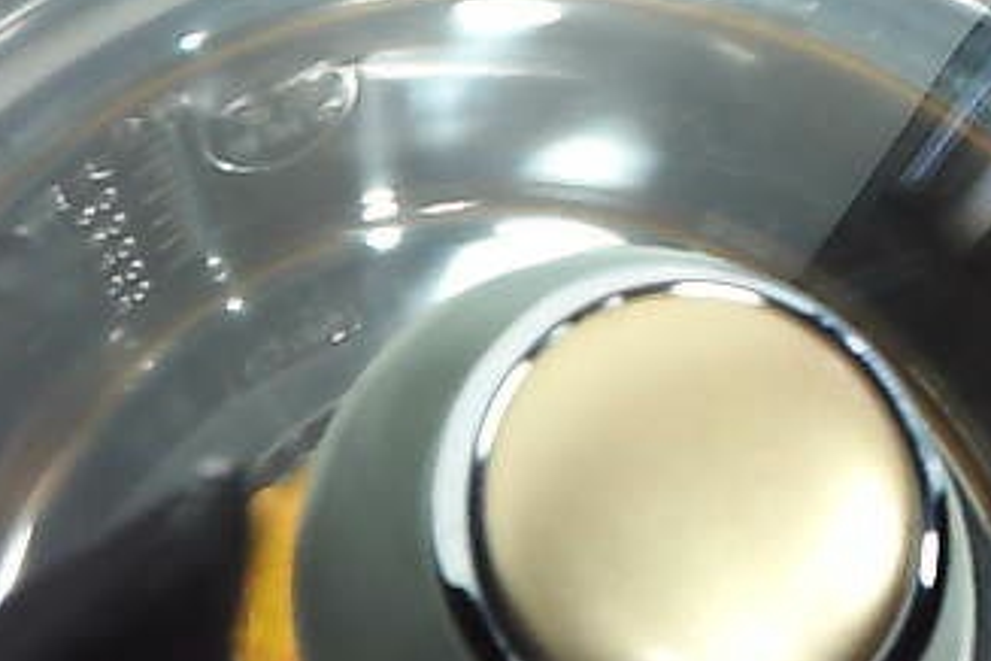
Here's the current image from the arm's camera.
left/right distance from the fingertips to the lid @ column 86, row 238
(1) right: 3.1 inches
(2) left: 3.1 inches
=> (2) left: 3.1 inches
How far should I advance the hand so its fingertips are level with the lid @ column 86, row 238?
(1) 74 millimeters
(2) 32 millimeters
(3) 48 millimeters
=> (1) 74 millimeters
